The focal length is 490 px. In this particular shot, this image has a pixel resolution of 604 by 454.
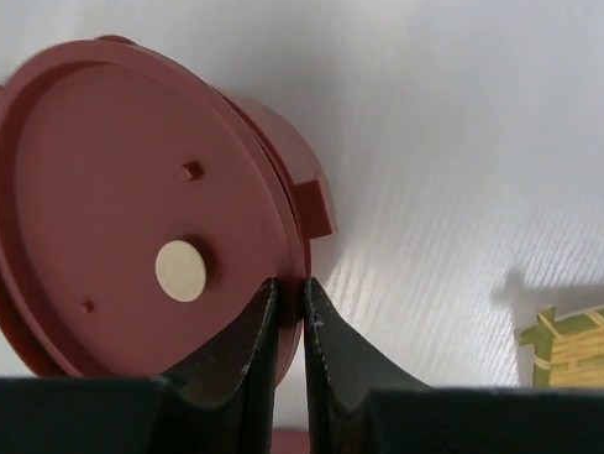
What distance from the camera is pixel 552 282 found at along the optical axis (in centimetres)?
24.5

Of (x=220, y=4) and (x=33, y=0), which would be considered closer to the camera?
(x=220, y=4)

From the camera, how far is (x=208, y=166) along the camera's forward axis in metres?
0.151

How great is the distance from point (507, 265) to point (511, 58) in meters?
0.103

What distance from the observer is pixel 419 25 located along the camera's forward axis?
23.8 cm

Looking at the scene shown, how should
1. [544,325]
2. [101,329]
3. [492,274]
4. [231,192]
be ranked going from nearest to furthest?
[231,192] → [101,329] → [544,325] → [492,274]

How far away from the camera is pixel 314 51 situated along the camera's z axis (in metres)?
0.251

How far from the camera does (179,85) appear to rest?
0.457 feet

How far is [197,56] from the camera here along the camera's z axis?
0.265m

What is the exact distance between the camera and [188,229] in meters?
0.162

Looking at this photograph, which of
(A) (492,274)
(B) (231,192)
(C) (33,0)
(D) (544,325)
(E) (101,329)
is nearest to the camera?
(B) (231,192)

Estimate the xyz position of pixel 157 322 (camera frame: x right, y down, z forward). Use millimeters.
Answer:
(-54, 35, 180)

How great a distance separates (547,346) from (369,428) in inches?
8.71

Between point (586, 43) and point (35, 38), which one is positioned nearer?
point (586, 43)

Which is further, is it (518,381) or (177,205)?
(518,381)

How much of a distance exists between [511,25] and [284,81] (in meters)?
0.115

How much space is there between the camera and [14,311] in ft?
0.655

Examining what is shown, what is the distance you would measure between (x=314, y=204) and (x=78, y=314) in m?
0.115

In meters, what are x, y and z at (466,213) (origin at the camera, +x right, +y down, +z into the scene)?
(0.084, -0.007, 0.248)

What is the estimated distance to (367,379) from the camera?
0.077 metres

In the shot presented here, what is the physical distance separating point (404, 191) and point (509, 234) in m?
0.057

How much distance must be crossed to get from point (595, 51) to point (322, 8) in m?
0.133

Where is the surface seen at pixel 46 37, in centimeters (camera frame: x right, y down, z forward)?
(-15.2, -11.2, 28.3)
